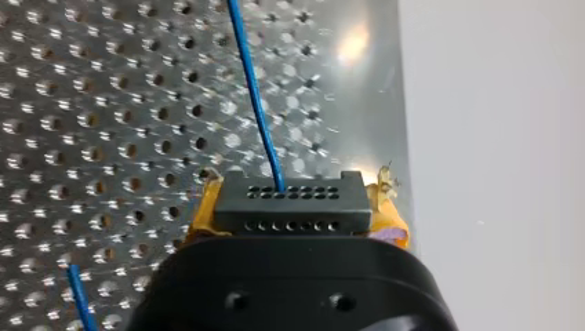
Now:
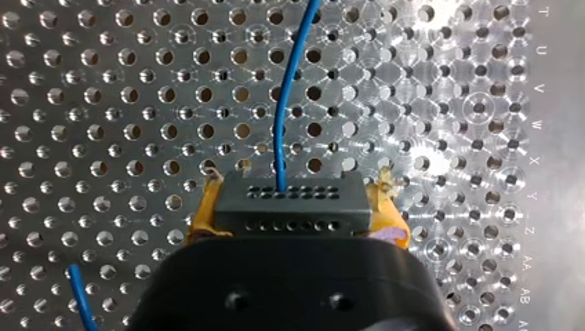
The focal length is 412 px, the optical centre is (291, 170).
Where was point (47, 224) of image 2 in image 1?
out of view
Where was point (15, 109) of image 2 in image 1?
out of view
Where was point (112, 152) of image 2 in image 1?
out of view
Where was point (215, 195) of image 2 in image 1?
on the gripper
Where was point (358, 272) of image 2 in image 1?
on the gripper
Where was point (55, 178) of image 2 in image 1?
out of view
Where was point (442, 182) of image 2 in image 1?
hidden
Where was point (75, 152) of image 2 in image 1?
out of view
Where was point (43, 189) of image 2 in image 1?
out of view
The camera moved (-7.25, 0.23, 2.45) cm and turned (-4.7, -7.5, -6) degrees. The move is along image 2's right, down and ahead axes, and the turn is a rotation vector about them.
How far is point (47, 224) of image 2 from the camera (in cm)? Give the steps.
Match in image 1: out of view, so can't triangulate
Depth ~ 23.7 cm
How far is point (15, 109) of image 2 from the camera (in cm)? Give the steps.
Match in image 1: out of view, so can't triangulate
Depth ~ 22.7 cm
